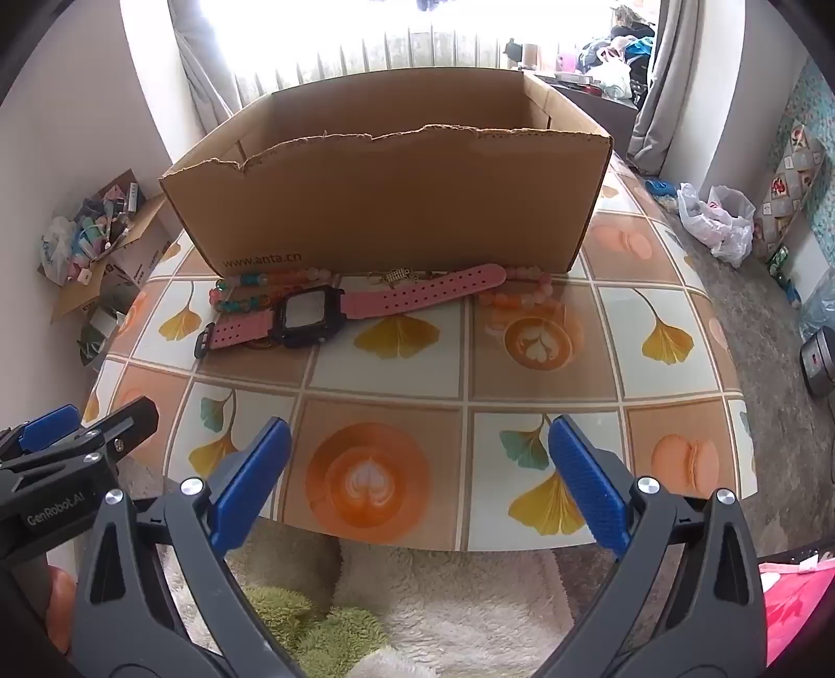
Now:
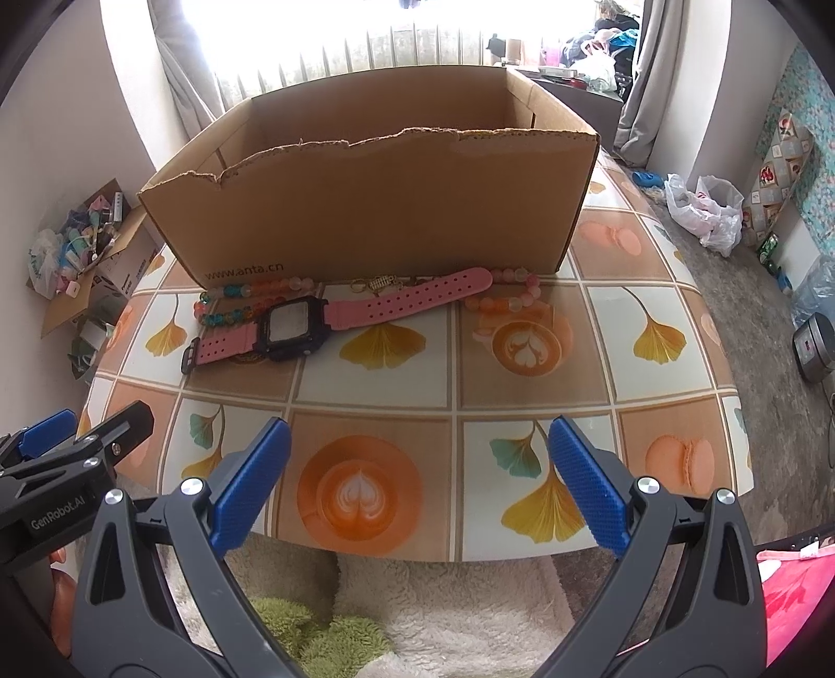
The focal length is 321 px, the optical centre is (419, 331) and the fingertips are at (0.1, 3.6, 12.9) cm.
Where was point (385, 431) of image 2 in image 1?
[396, 419]
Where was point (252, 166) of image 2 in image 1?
[276, 155]
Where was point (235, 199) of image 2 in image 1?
[257, 188]
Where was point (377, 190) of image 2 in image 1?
[398, 183]
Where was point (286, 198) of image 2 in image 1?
[307, 189]
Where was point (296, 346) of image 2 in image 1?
[311, 333]
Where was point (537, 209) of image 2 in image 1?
[554, 209]
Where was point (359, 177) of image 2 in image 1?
[382, 170]
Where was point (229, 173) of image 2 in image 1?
[253, 161]
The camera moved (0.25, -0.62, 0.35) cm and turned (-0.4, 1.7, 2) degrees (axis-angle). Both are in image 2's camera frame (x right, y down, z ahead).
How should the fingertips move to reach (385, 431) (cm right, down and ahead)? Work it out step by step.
Match in image 1: (396, 419)
Lens distortion: too large to triangulate
Estimated depth ≈ 15.5 cm
Right of the camera ≈ -1.7 cm
Down from the camera ≈ 5.0 cm
From the fingertips = (right, down, depth) - fingertips = (-1.7, 5.0, 15.5) - (0.1, 3.6, 12.9) = (-1.8, 1.4, 2.6) cm
Between the fingers? no
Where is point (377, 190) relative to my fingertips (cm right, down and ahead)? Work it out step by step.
Match in image 1: (398, 183)
Lens distortion: small
Corrected for the turn = (398, 183) rotated by (0.4, -1.7, -2) degrees = (383, 181)
Shift in y = 181 - 190 = -9 px, too small to triangulate
Estimated depth ≈ 16.3 cm
Right of the camera ≈ -2.3 cm
Down from the camera ≈ -7.8 cm
From the fingertips = (right, down, depth) - fingertips = (-2.3, -7.8, 16.3) - (0.1, 3.6, 12.9) = (-2.4, -11.4, 3.4) cm
Between the fingers? no
